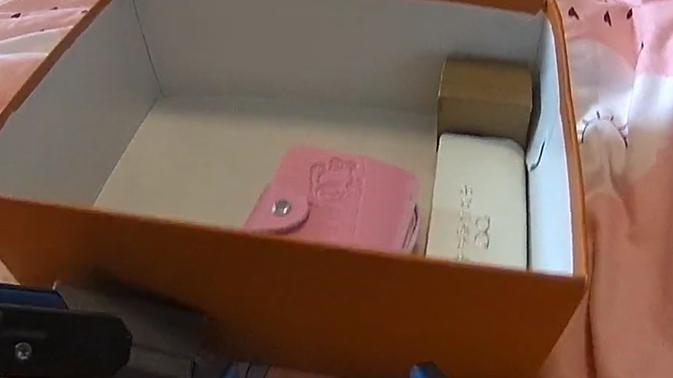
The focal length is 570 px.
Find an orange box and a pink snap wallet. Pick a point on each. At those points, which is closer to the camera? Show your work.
Orange box: pixel (336, 319), depth ≈ 24.4 cm
Pink snap wallet: pixel (336, 200), depth ≈ 29.2 cm
Compare the depths: 24.4 < 29.2
Answer: orange box
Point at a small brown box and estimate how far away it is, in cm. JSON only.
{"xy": [484, 95], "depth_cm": 33.5}
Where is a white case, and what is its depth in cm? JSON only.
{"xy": [478, 204], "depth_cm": 32.0}
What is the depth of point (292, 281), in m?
0.227
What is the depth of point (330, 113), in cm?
41.5
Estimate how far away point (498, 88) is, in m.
0.338
